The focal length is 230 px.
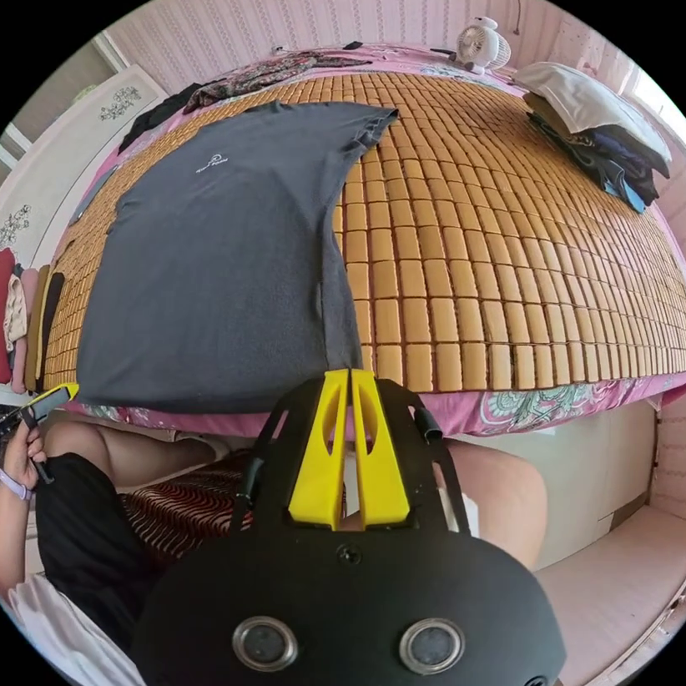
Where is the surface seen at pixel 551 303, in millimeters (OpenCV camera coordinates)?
(166, -38, 142)

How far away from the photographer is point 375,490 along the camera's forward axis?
0.058 meters

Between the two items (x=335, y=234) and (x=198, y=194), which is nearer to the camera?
(x=335, y=234)

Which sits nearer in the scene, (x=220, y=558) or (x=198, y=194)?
(x=220, y=558)

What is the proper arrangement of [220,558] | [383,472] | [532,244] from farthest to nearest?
[532,244], [383,472], [220,558]

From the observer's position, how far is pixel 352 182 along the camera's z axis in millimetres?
197

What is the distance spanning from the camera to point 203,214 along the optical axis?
21.0 cm

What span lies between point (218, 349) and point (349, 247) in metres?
0.126

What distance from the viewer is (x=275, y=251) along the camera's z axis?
0.179m

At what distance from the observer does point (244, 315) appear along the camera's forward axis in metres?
0.167

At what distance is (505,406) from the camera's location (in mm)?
144

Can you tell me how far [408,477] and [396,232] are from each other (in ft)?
0.560

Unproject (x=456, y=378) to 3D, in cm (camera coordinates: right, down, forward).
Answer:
(7.3, 2.2, 13.9)

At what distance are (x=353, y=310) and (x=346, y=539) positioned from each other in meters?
0.133

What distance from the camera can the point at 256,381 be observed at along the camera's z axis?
15.7 centimetres

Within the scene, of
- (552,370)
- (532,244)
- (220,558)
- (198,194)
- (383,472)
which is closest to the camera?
(220,558)

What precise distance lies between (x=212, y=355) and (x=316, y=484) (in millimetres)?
143

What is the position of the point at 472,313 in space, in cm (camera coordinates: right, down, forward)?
(9.0, -2.3, 14.7)

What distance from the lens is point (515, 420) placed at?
14.8 cm

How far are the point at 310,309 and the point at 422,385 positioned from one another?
0.091m

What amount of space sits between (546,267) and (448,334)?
4.74 inches

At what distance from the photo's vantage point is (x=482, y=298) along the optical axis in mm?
150

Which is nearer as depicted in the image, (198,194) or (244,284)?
(244,284)
